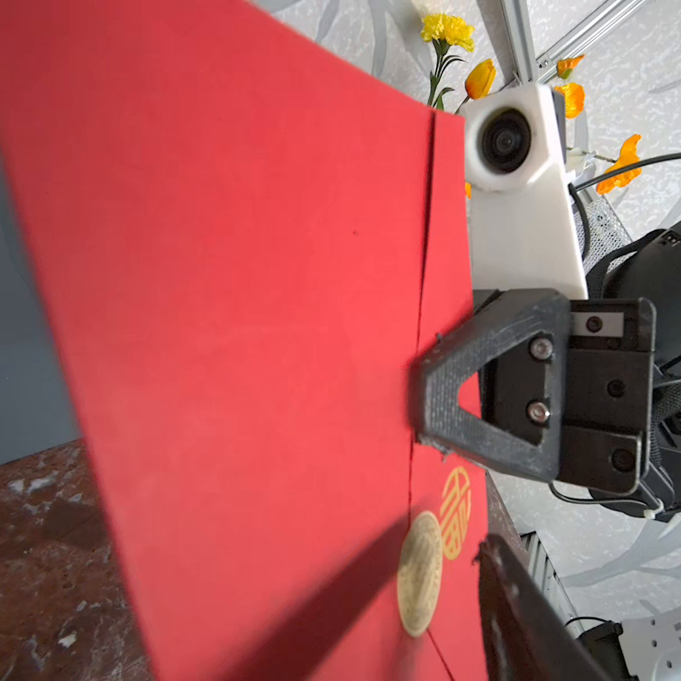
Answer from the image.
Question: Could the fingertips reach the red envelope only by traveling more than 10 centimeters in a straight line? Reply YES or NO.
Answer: NO

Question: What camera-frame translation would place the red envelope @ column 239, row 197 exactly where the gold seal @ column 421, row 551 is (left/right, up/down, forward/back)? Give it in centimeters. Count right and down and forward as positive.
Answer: [+2.7, +6.7, +4.7]

